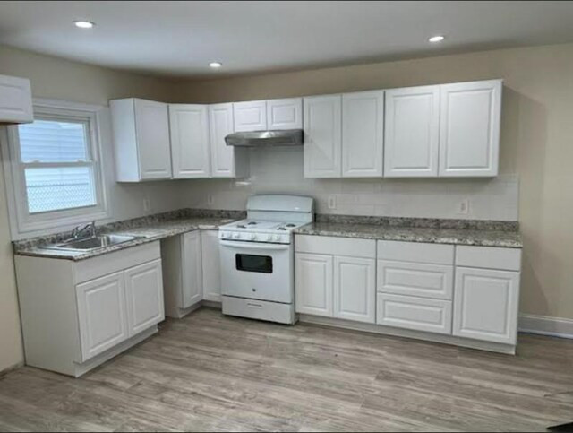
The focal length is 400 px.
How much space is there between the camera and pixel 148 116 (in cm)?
393

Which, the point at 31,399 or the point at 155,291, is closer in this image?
the point at 31,399

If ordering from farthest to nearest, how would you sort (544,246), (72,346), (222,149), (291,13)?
(222,149)
(544,246)
(72,346)
(291,13)

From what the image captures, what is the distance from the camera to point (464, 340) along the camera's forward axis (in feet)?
11.1

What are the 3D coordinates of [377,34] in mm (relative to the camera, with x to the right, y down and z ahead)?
(658, -1316, 2898)

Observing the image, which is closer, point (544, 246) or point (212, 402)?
point (212, 402)

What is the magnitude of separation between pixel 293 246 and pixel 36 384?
228 cm

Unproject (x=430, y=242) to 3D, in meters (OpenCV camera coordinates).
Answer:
(1.18, 0.21, 3.29)

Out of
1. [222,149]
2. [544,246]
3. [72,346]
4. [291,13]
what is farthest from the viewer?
[222,149]

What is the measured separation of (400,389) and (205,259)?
234 centimetres

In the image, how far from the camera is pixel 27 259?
304cm

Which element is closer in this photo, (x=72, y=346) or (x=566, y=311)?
(x=72, y=346)

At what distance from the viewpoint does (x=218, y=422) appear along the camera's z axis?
2.43 meters

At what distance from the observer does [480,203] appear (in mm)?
3617

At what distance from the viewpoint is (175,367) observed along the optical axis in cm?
313

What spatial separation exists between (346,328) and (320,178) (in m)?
1.52

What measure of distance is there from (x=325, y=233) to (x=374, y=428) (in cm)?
171

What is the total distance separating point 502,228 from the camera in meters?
3.57

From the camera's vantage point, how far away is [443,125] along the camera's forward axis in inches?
133

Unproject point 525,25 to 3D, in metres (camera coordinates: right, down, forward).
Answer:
(1.64, -1.31, 2.76)

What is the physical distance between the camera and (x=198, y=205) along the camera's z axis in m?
4.88

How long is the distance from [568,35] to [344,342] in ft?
9.83

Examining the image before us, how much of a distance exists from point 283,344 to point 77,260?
178cm
